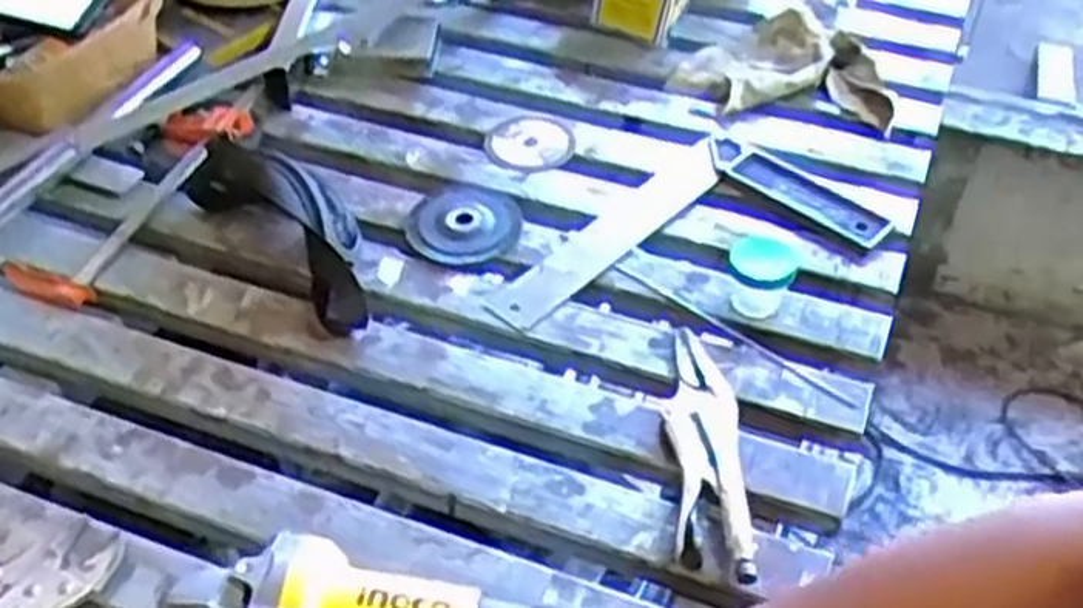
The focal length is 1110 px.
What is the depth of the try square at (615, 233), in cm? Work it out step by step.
Edge pixels: (495, 317), (719, 145)
True size across the line of sight ≈ 22.9 cm
Size in pixels = sqrt((719 - 495)^2 + (317 - 145)^2) = 282 px
Distance from the camera = focal length * true size / size in pixels = 1110 * 22.9 / 282 = 90.1 cm
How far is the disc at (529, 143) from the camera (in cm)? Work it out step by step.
Edge pixels: (483, 145), (576, 142)
True size across the line of sight ≈ 8.4 cm
Size in pixels = sqrt((576 - 483)^2 + (145 - 142)^2) = 93 px
Distance from the camera = focal length * true size / size in pixels = 1110 * 8.4 / 93 = 100.3 cm
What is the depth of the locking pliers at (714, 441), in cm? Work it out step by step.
Edge pixels: (677, 329), (700, 563)
True size across the line of sight ≈ 16.0 cm
Size in pixels = sqrt((700 - 677)^2 + (563 - 329)^2) = 235 px
Distance from the camera = focal length * true size / size in pixels = 1110 * 16.0 / 235 = 75.6 cm
